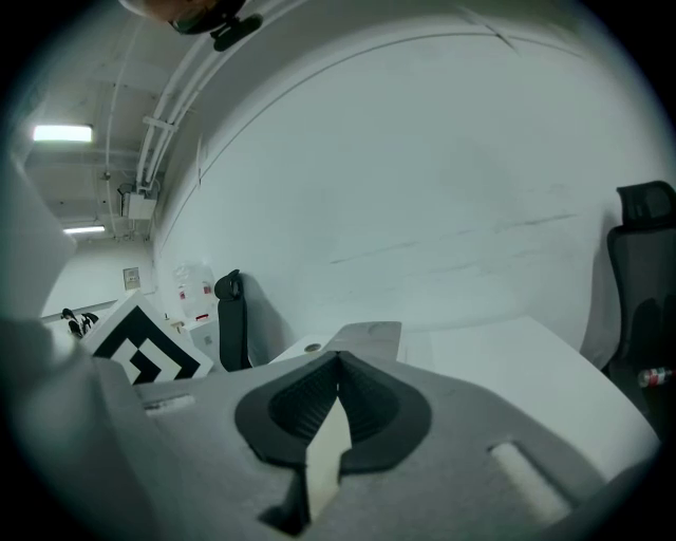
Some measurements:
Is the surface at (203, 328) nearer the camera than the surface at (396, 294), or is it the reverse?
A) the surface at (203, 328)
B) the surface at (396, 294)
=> B
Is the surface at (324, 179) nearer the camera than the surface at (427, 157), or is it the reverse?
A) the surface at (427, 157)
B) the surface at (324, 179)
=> A
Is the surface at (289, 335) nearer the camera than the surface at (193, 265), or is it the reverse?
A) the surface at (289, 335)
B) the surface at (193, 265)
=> A
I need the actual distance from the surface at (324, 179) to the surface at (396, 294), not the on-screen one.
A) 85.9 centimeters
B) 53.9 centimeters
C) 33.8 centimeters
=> B
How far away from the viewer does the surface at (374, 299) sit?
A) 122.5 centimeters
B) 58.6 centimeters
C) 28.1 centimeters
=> B
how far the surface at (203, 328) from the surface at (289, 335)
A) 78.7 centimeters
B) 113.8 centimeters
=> A
